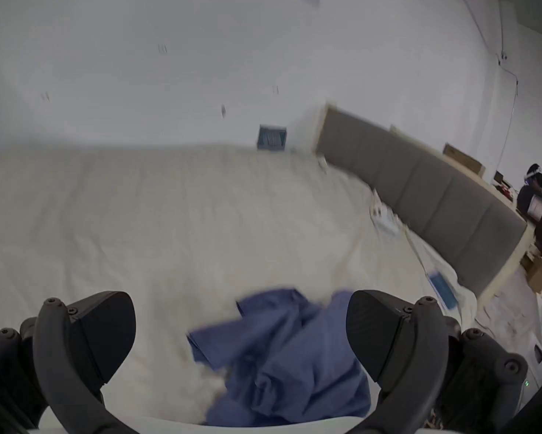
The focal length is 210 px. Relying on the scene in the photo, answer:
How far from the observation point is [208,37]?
0.688 meters

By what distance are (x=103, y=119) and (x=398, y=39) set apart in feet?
6.746

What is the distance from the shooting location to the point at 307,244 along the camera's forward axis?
0.541m

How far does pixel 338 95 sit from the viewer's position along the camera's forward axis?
1156mm

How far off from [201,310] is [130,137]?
36.71 inches

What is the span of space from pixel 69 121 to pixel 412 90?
2495mm

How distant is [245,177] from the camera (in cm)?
75.5

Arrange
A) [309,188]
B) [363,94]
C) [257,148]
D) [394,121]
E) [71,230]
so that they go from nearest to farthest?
[71,230], [309,188], [257,148], [363,94], [394,121]

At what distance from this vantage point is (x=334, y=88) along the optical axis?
3.654 ft

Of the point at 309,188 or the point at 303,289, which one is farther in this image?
the point at 309,188

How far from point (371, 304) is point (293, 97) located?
1.209 metres

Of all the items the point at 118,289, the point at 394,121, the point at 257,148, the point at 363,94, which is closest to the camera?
the point at 118,289

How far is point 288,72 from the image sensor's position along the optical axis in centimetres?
95.3

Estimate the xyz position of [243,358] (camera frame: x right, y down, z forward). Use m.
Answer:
(-0.033, 0.217, 0.274)

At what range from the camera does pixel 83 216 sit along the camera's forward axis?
0.378m

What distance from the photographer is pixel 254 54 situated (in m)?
0.826

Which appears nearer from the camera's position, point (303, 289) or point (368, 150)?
point (303, 289)

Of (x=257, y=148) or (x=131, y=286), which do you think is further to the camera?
(x=257, y=148)

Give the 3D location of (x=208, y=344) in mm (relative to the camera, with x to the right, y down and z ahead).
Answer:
(-85, 194, 269)

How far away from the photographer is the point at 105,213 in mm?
417

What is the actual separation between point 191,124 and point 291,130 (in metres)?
0.584

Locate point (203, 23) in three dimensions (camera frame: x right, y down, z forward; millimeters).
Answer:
(-278, -876, 630)

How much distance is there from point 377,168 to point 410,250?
377 mm
